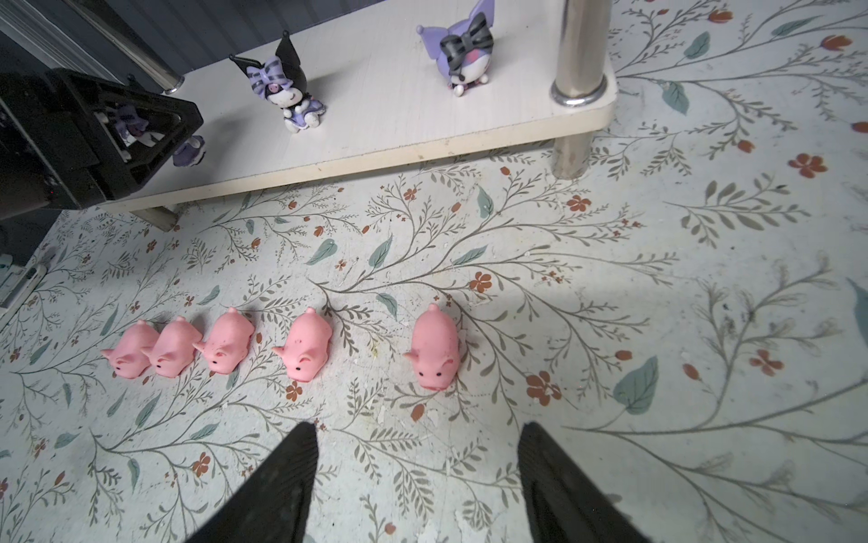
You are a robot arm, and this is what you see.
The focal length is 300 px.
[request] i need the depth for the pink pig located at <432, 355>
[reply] 19 centimetres
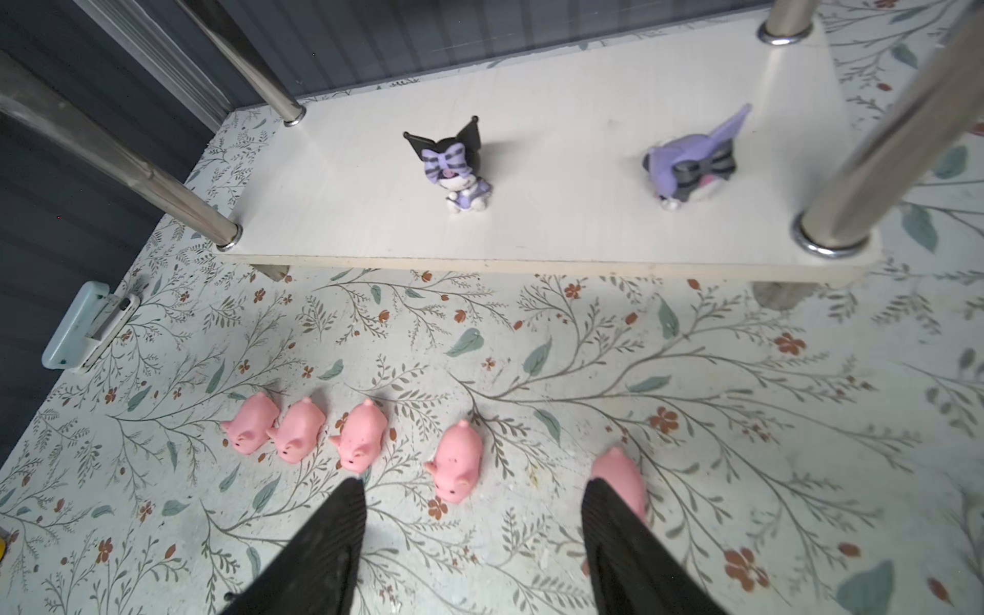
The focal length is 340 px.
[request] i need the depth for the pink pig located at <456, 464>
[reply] 23 centimetres
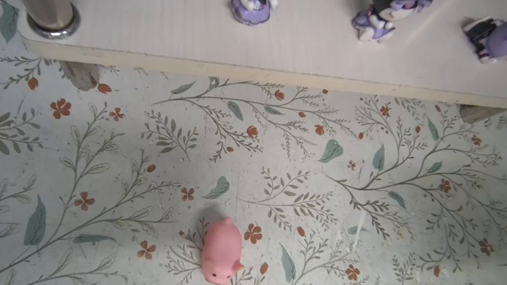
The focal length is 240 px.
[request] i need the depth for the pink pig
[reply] 19 centimetres
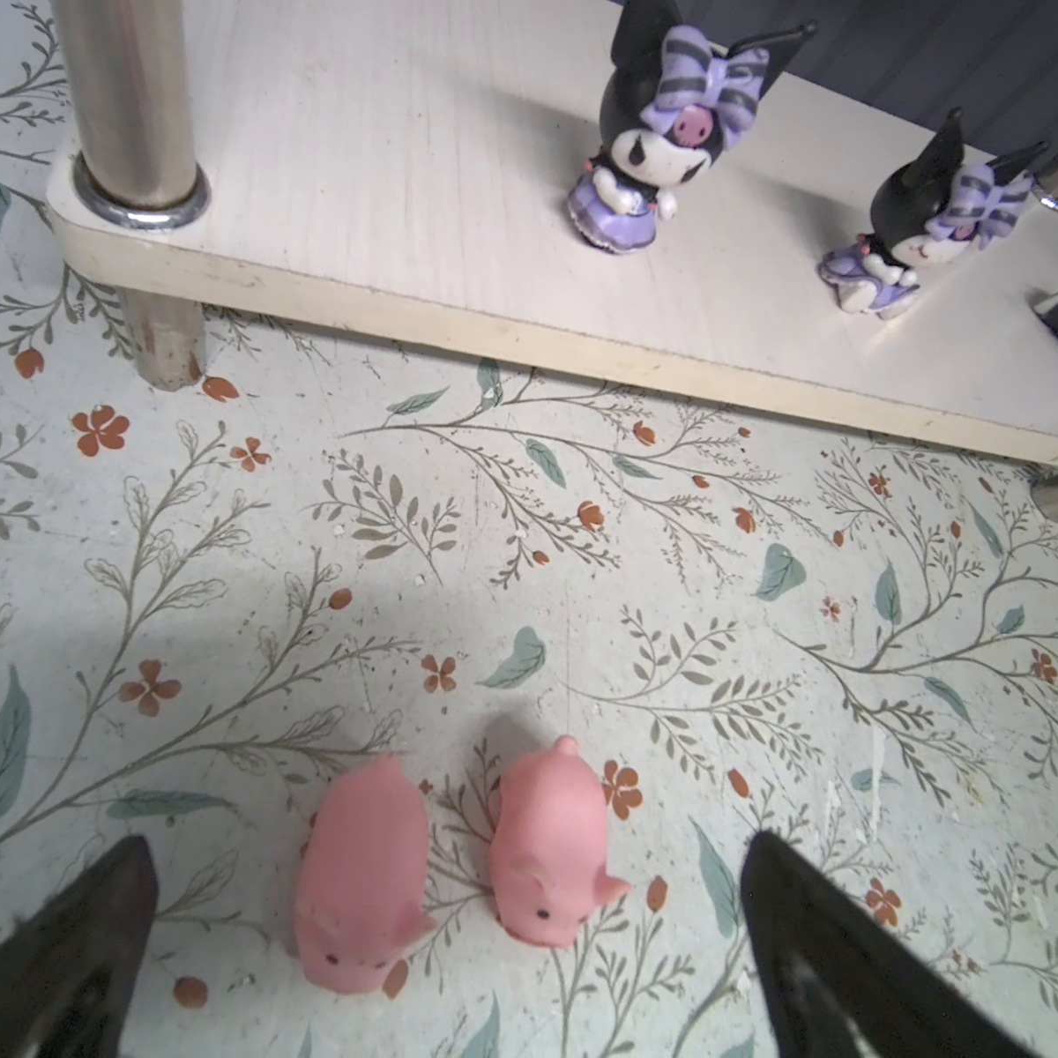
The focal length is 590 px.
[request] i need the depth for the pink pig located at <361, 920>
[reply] 13 centimetres
